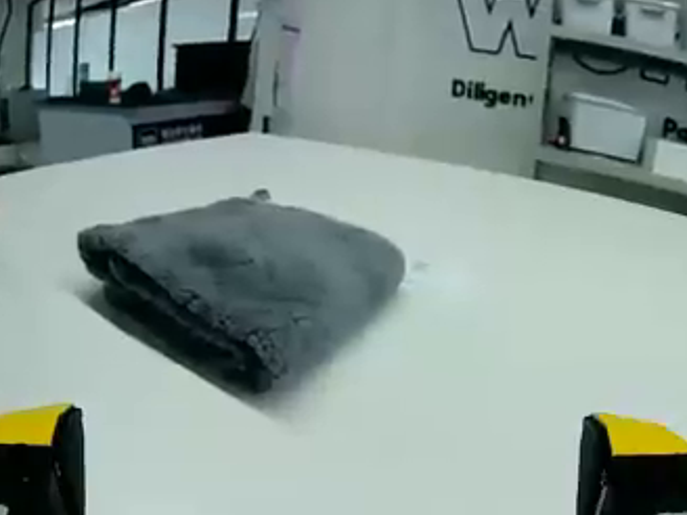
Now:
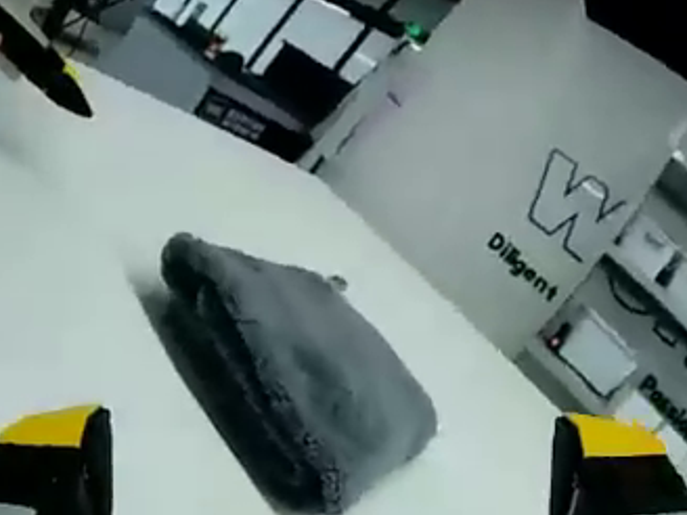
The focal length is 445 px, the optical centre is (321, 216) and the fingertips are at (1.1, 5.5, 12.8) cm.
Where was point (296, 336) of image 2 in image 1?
[189, 244]
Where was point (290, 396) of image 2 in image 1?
[197, 294]
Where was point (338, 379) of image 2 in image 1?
[236, 257]
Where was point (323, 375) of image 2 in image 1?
[220, 261]
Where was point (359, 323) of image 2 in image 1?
[271, 210]
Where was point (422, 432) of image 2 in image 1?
[374, 267]
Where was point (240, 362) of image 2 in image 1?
[158, 294]
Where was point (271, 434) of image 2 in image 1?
[202, 335]
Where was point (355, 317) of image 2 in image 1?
[269, 208]
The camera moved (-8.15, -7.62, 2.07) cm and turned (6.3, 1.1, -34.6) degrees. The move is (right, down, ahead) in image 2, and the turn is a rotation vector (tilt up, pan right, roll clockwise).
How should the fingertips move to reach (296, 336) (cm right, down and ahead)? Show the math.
Same point in image 1: (189, 244)
Lens distortion: small
Corrected for the turn = (189, 244) rotated by (-6.3, -1.1, 34.6) degrees = (173, 207)
Disparity in y = 207 - 336 = -129 px
Pixels from centre = 207 - 216 = -9 px
Depth = (focal length * move down - pixels from centre * move ahead) / disparity = (445 * (-7.62) - (-9) * 2.07) / (-129) = (-3390.9 - (-18.63)) / (-129) = -3372.27 / (-129) = 26.1 cm
Right of the camera ~ -1.5 cm
Down from the camera ~ 7.2 cm
Offset = (right, down, depth) - fingertips = (-1.5, 7.2, 26.1) - (1.1, 5.5, 12.8) = (-2.6, 1.7, 13.3) cm
Is that point where the fingertips would close? no
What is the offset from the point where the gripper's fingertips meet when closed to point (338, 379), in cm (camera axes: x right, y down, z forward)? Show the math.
Same point in image 1: (236, 257)
Lens distortion: small
Corrected for the turn = (236, 257) rotated by (-6.3, -1.1, 34.6) degrees = (204, 245)
Disparity in x = 204 - 338 = -134 px
Pixels from centre = 204 - 321 = -117 px
Depth = (focal length * move right - pixels from centre * move ahead) / disparity = (445 * (-8.15) - (-117) * 2.07) / (-134) = (-3626.75 - (-242.19)) / (-134) = -3384.56 / (-134) = 25.3 cm
Right of the camera ~ 1.0 cm
Down from the camera ~ 9.8 cm
Offset = (right, down, depth) - fingertips = (1.0, 9.8, 25.3) - (1.1, 5.5, 12.8) = (-0.1, 4.3, 12.5) cm
Is that point where the fingertips would close? no
